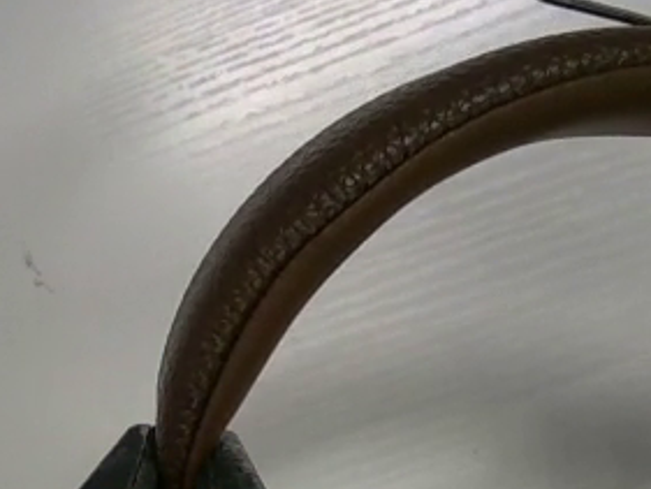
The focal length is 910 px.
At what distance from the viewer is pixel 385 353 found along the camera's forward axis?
260mm

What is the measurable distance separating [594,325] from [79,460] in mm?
151

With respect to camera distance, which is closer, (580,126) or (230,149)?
(580,126)

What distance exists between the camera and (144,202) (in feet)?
0.844

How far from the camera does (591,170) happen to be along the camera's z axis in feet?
0.898

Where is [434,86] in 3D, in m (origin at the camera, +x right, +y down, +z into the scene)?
(0.014, -0.020, 0.125)

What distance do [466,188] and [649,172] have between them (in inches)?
2.09

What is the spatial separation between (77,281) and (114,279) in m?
0.011

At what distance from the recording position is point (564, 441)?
0.262 m

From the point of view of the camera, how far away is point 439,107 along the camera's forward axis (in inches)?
4.78

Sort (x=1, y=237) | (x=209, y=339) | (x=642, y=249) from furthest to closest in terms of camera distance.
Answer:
(x=642, y=249)
(x=1, y=237)
(x=209, y=339)

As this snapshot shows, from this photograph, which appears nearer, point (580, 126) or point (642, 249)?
point (580, 126)

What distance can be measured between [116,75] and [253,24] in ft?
0.137

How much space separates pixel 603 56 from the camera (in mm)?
128

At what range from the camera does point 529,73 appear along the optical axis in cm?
12.5

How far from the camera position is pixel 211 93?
264 millimetres

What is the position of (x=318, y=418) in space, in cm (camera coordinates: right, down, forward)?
(-0.2, 4.9, 25.5)

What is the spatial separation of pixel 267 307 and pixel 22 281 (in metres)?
0.154

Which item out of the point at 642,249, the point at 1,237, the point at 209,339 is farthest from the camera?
the point at 642,249

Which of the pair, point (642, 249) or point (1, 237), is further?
point (642, 249)

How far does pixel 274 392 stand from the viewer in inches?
10.02

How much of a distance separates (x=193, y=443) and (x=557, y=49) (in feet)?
0.234

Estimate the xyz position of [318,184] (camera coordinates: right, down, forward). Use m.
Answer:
(-0.001, -0.007, 0.119)
